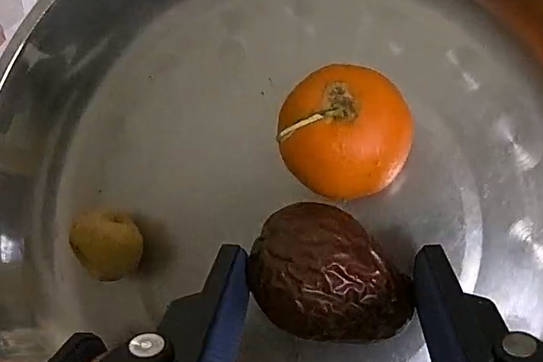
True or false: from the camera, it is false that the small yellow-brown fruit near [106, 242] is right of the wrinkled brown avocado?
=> true
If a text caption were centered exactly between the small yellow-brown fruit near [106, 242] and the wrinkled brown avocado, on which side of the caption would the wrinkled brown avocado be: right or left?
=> right
